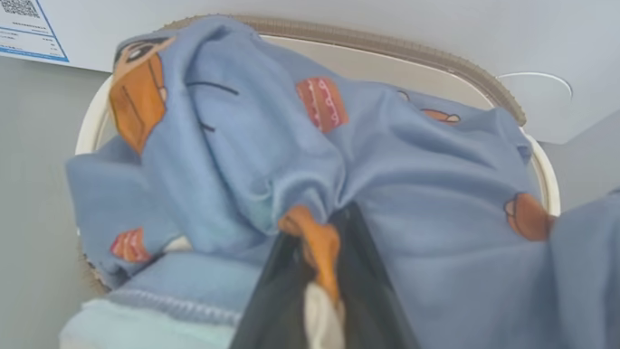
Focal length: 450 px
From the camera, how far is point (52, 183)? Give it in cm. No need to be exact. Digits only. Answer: 37
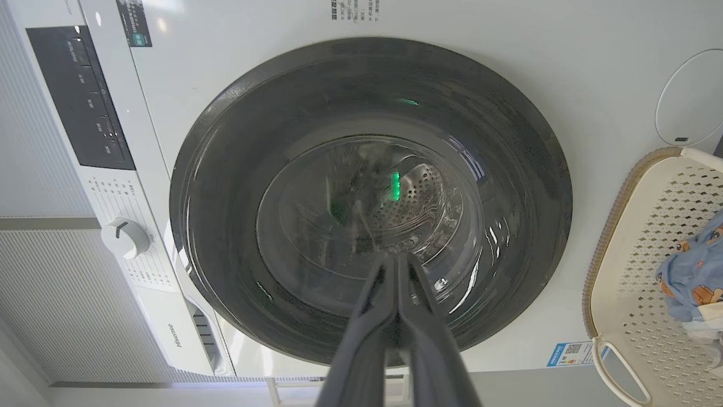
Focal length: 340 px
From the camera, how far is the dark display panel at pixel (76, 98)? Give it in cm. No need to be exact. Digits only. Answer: 36
